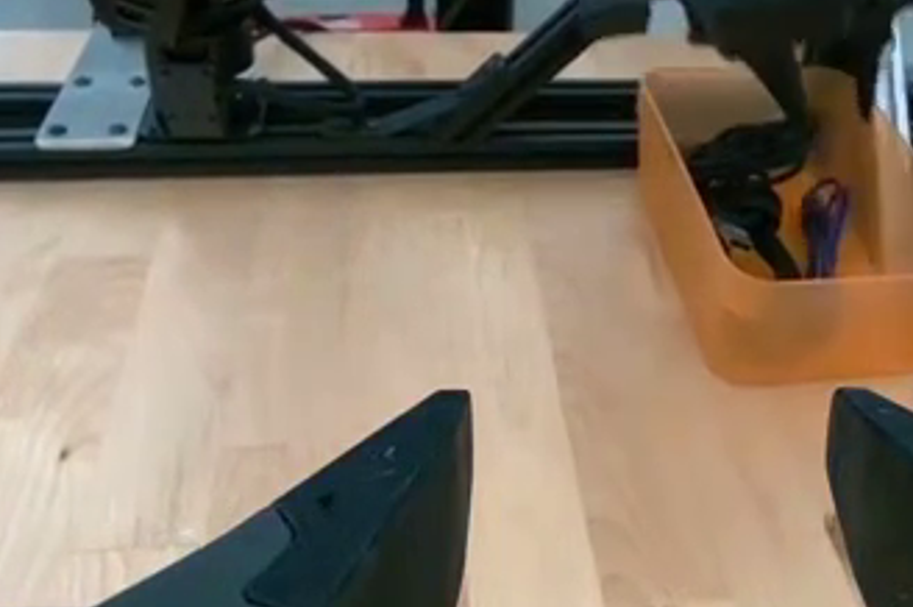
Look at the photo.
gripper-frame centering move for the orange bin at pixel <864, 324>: Right: 4.6 inches, down: 3.7 inches.
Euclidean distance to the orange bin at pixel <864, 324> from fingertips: 11.8 inches.
